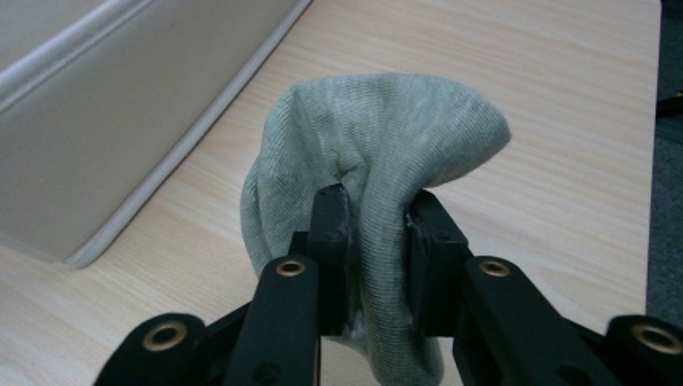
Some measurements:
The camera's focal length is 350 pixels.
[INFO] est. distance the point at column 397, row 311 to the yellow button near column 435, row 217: yellow button not visible
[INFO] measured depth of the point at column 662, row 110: 104.8 centimetres
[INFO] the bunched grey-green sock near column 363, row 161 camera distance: 10.6 centimetres
